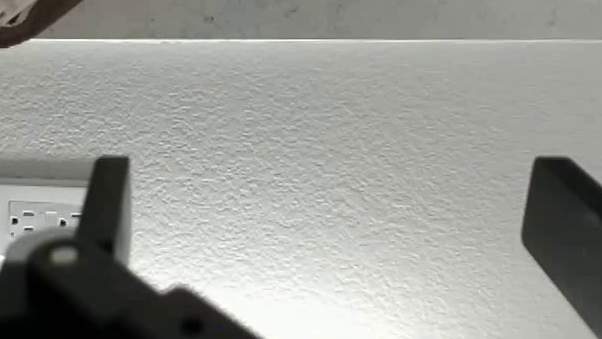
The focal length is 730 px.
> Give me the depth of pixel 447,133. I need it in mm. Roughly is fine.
roughly 582 millimeters
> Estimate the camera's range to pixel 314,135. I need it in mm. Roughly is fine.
roughly 580 millimeters
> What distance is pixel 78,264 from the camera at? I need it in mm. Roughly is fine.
roughly 111 millimeters
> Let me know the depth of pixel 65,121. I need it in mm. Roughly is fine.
roughly 573 millimeters
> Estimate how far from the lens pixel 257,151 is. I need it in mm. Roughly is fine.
roughly 582 millimeters
